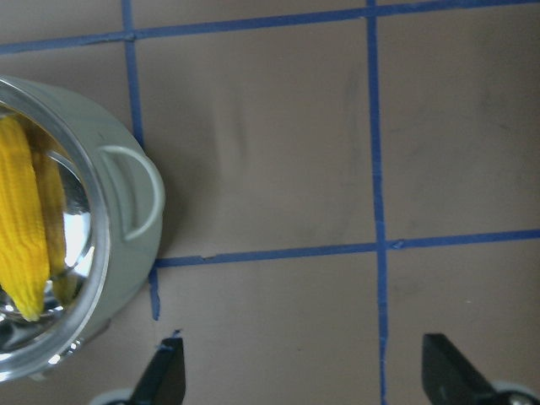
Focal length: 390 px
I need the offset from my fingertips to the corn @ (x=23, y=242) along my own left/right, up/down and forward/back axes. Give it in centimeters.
22.1 centimetres to the left; 0.8 centimetres up; 16.5 centimetres forward
